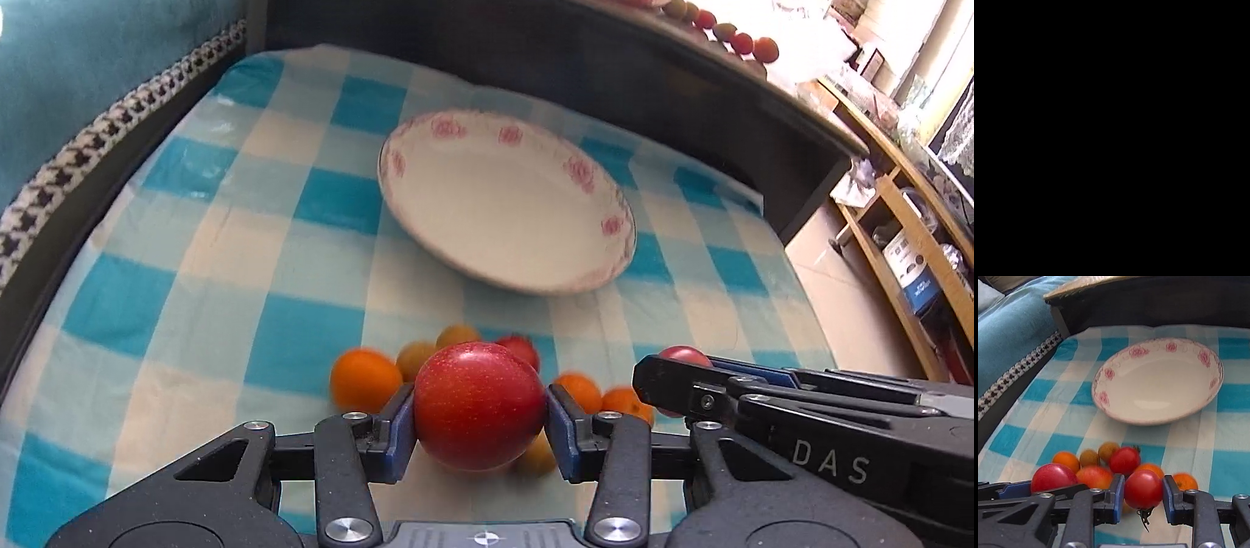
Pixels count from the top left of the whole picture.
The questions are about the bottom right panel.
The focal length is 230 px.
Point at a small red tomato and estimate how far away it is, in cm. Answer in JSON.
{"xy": [1144, 488], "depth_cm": 12.8}
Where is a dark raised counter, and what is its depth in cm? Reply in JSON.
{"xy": [1217, 295], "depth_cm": 30.7}
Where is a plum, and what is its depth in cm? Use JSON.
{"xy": [1052, 477], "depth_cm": 18.0}
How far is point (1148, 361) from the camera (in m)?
0.369
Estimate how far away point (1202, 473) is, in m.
0.236
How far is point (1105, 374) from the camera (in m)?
0.348
